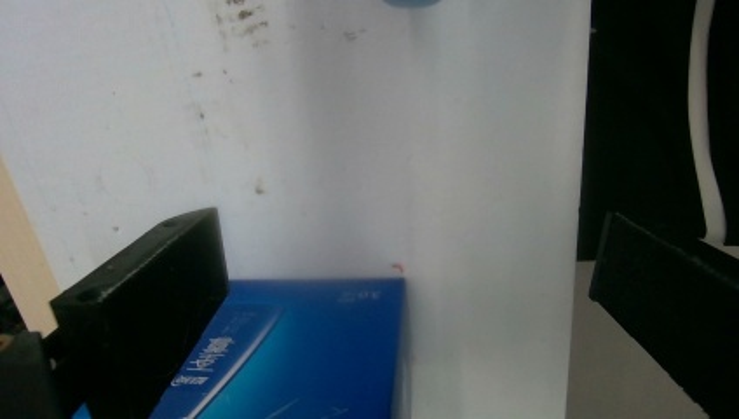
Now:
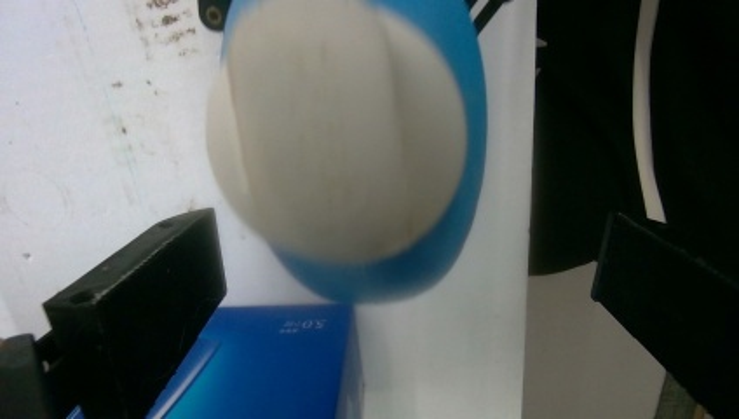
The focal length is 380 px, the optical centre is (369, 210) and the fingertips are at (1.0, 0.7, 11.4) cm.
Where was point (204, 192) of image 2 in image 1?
[270, 172]
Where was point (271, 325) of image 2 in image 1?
[328, 296]
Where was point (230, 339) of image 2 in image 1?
[292, 306]
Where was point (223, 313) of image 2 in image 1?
[283, 285]
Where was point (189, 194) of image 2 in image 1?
[256, 174]
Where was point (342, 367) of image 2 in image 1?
[397, 345]
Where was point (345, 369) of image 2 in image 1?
[400, 347]
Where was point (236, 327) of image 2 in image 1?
[295, 297]
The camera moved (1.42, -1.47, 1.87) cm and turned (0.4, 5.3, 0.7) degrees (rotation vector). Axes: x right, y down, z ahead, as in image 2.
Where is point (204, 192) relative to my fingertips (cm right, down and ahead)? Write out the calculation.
In image 1: (270, 172)
Lens distortion: small
With the camera's turn undone = (270, 172) rotated by (-0.4, -5.3, -0.7) degrees = (231, 175)
Disparity in x = 231 - 204 = 27 px
Pixels from centre = 231 - 369 = -138 px
Depth = (focal length * move right - pixels from centre * move ahead) / disparity = (380 * 1.42 - (-138) * 1.87) / 27 = (539.6 - (-258.06)) / 27 = 797.66 / 27 = 29.5 cm
Right of the camera = (x - centre x) * depth / focal length = (204 - 369) * 29.5 / 380 = -12.8 cm
Down from the camera = (y - centre y) * depth / focal length = (192 - 210) * 29.5 / 380 = -1.4 cm
Offset = (right, down, depth) - fingertips = (-12.8, -1.4, 29.5) - (1.0, 0.7, 11.4) = (-13.8, -2.1, 18.1) cm
Between the fingers? no
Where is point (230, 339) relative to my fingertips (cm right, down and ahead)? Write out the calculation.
In image 1: (292, 306)
Lens distortion: small
With the camera's turn undone = (292, 306) rotated by (-0.4, -5.3, -0.7) degrees = (256, 312)
Disparity in y = 312 - 339 = -27 px
Pixels from centre = 312 - 210 = 102 px
Depth = (focal length * move down - pixels from centre * move ahead) / disparity = (380 * (-1.47) - 102 * 1.87) / (-27) = (-558.6 - 190.74) / (-27) = -749.34 / (-27) = 27.8 cm
Right of the camera = (x - centre x) * depth / focal length = (230 - 369) * 27.8 / 380 = -10.2 cm
Down from the camera = (y - centre y) * depth / focal length = (339 - 210) * 27.8 / 380 = 9.4 cm
Offset = (right, down, depth) - fingertips = (-10.2, 9.4, 27.8) - (1.0, 0.7, 11.4) = (-11.2, 8.7, 16.4) cm
Between the fingers? no
